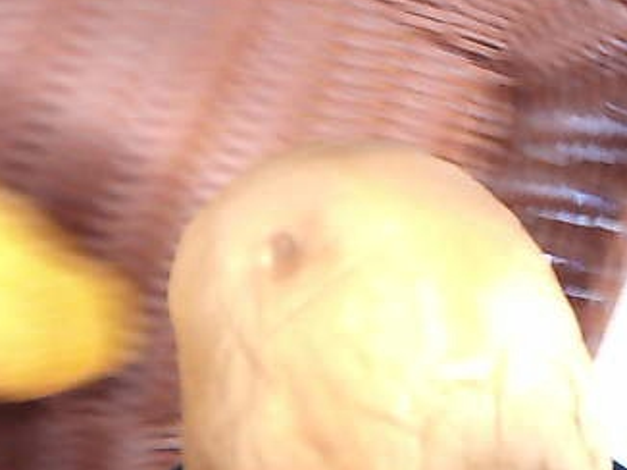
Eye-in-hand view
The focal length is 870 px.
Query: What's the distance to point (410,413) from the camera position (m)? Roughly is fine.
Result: 0.09 m
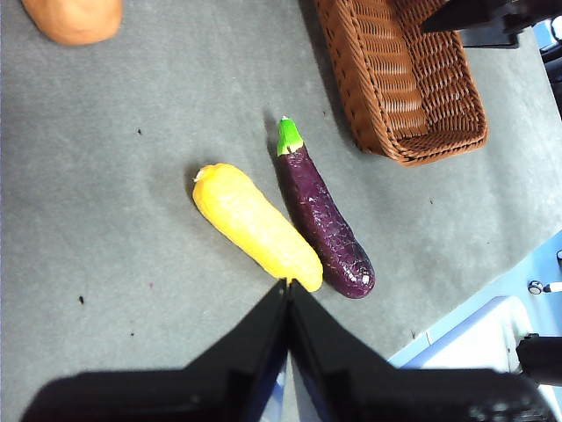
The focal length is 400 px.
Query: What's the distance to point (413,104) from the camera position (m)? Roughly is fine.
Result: 0.50 m
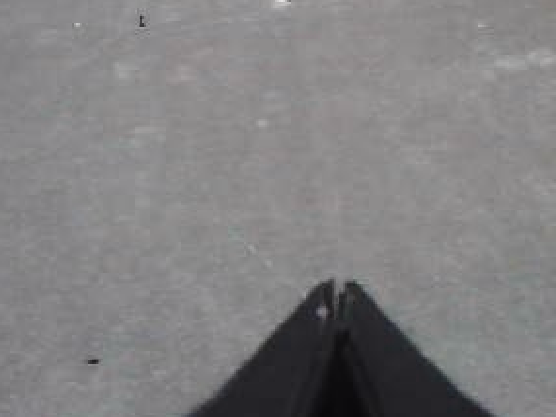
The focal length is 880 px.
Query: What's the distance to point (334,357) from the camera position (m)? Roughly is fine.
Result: 0.11 m
